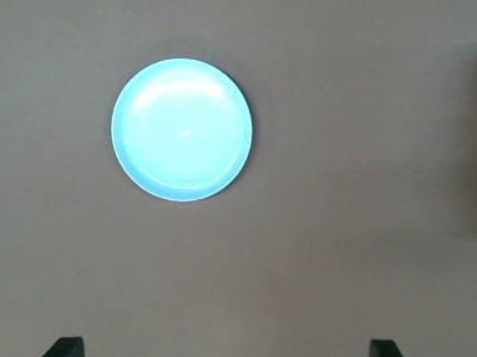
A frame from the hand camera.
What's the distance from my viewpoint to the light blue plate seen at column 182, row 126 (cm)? About 63.7 cm.
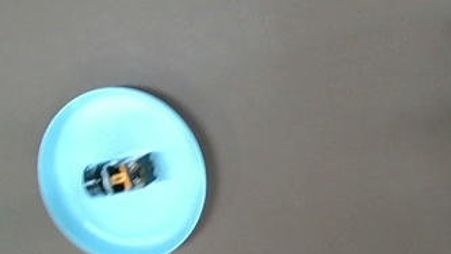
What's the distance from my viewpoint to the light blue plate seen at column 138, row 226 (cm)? About 55.4 cm.
